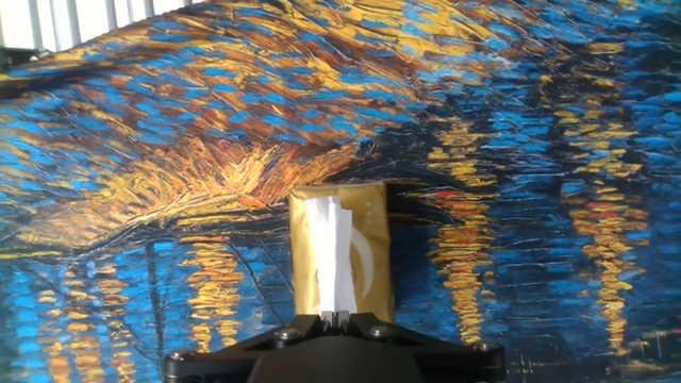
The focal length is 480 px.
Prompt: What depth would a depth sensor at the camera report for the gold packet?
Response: The gold packet is at a depth of 41.9 cm.

